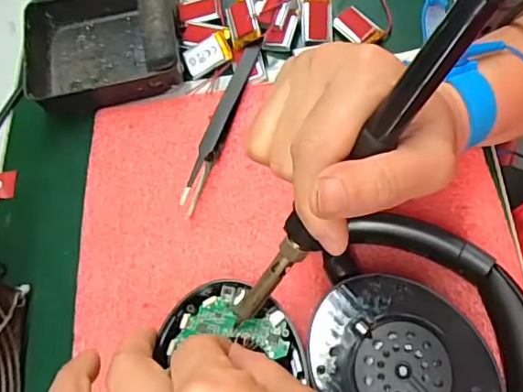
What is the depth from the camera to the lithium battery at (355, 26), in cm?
35.2
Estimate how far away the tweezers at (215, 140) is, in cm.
32.4
